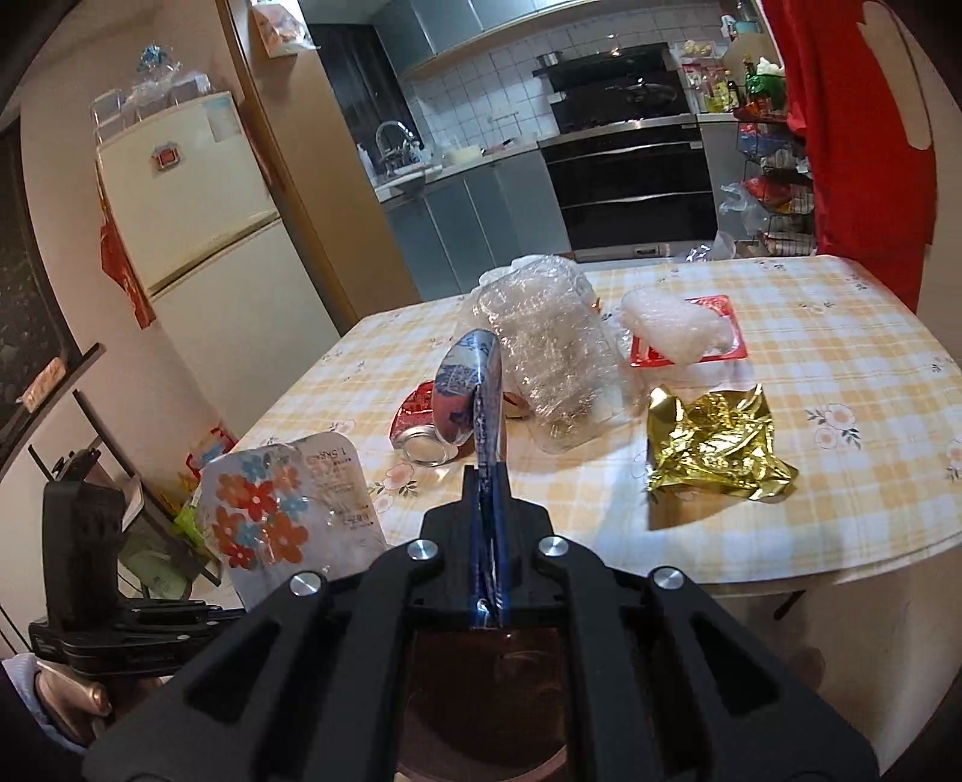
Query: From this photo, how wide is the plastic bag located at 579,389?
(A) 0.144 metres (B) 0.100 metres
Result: B
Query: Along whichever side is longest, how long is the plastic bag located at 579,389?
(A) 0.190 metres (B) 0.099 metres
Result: A
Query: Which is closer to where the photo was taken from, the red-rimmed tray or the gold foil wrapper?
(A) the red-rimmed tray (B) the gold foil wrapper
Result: B
